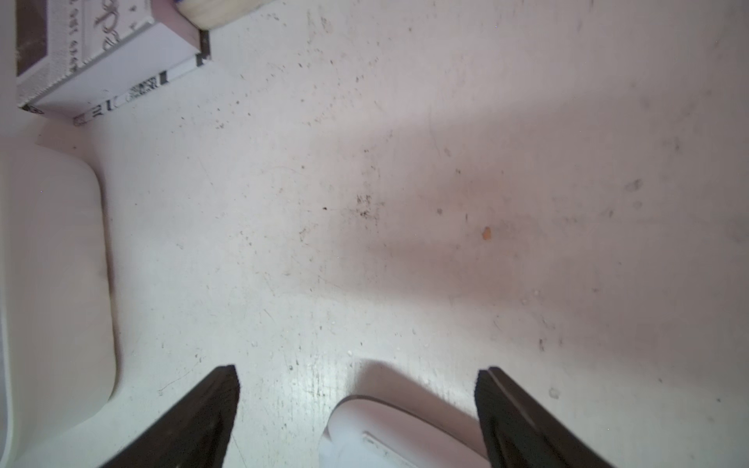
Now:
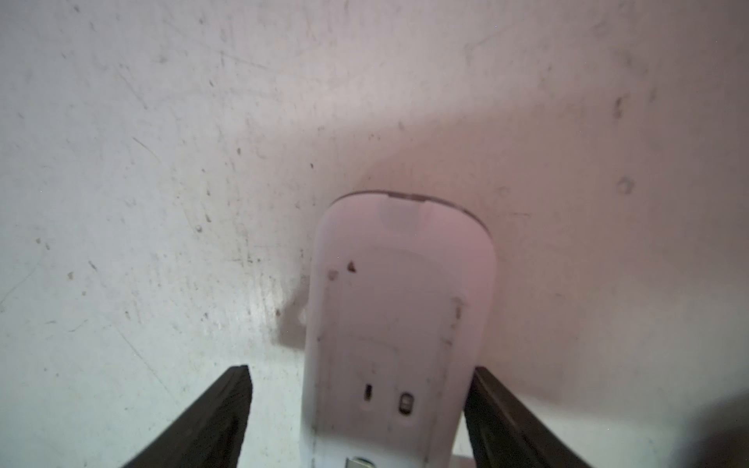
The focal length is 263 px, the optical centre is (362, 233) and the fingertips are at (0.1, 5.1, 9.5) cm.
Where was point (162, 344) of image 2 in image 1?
[253, 440]
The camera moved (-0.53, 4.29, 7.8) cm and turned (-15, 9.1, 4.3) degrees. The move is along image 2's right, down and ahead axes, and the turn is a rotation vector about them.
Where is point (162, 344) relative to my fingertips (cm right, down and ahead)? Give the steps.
Match in image 1: (253, 440)
Lens distortion: small
With the camera's turn undone = (253, 440) rotated by (15, -9.1, -4.3) degrees = (235, 363)
Disparity in x = 235 - 162 = 73 px
Pixels from centre = 235 - 362 = -127 px
Depth = (focal length × move right - pixels from centre × move ahead) / disparity = (263 × (-0.53) - (-127) × 7.8) / 73 = (-139.39 - (-990.6)) / 73 = 851.21 / 73 = 11.7 cm
Right of the camera ≈ -8.9 cm
Down from the camera ≈ 4.6 cm
Offset = (right, down, depth) - fingertips = (-8.9, 4.6, 11.7) - (0.1, 5.1, 9.5) = (-9.0, -0.5, 2.2) cm
Would the fingertips close on that exact spot? no
